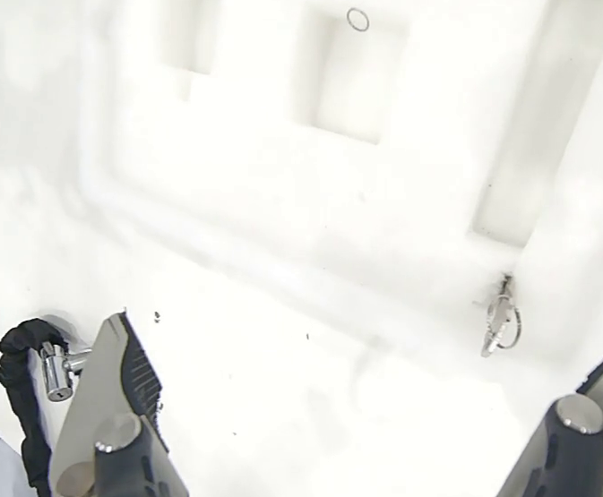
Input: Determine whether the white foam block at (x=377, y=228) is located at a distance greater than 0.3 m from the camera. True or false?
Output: false
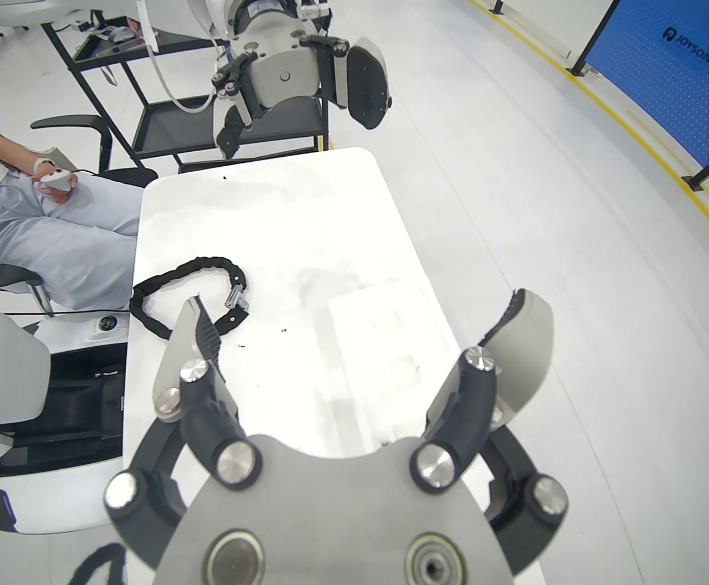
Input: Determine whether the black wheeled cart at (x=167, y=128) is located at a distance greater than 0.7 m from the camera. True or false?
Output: true
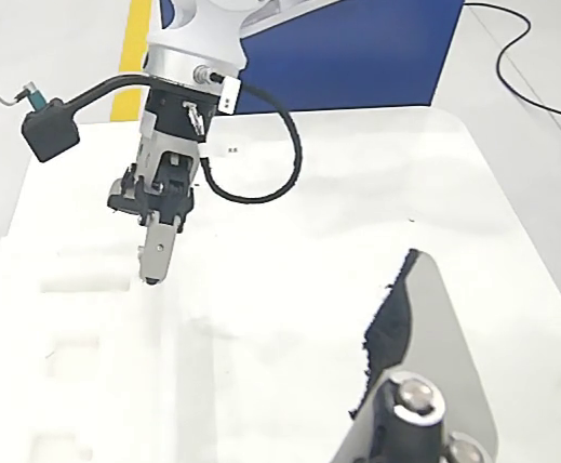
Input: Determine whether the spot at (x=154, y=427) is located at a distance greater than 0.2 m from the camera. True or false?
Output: true
